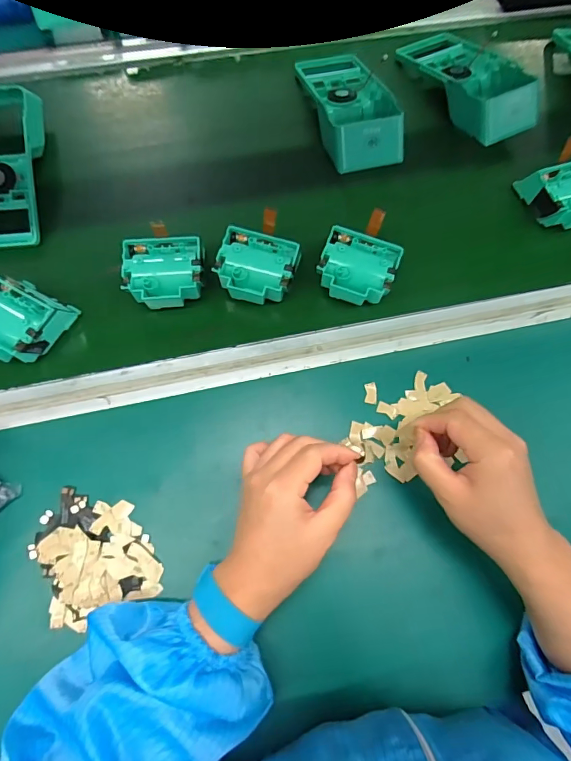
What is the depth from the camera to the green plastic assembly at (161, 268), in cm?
43.2
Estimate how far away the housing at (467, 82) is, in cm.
51.8
